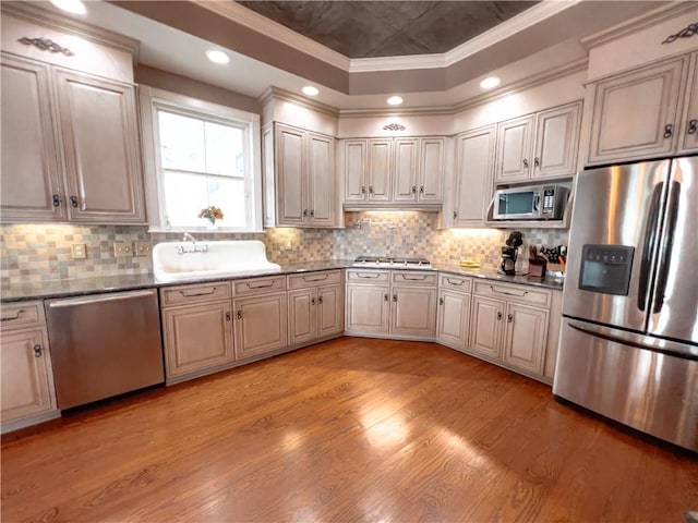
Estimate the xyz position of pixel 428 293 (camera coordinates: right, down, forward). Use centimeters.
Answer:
(90, 36, 332)

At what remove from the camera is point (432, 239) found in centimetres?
379

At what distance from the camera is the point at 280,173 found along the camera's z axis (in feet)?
10.3

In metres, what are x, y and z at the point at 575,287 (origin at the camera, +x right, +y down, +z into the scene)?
(1.67, 0.19, 2.16)

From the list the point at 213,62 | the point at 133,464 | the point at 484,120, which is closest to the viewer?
the point at 133,464

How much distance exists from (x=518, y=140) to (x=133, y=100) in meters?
3.34

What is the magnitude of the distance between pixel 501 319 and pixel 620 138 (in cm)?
164

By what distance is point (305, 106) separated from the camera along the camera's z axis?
10.6 feet

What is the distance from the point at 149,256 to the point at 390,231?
2681mm

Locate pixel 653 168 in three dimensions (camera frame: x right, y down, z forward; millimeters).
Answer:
(1864, -570, 1792)

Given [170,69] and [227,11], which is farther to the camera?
[170,69]

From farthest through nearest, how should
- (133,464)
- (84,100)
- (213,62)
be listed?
(213,62), (84,100), (133,464)

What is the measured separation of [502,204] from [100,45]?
3.53m

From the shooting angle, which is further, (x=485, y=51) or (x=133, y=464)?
(x=485, y=51)

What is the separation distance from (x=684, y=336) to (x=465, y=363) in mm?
1545

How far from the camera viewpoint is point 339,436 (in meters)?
1.85

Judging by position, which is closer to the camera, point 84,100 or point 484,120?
point 84,100

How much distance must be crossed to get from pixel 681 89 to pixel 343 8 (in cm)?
226

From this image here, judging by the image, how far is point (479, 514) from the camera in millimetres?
1348

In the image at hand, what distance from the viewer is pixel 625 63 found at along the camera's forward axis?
1.96 metres

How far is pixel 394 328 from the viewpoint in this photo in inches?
135

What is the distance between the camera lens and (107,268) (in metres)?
2.44

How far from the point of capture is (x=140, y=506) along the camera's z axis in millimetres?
1379
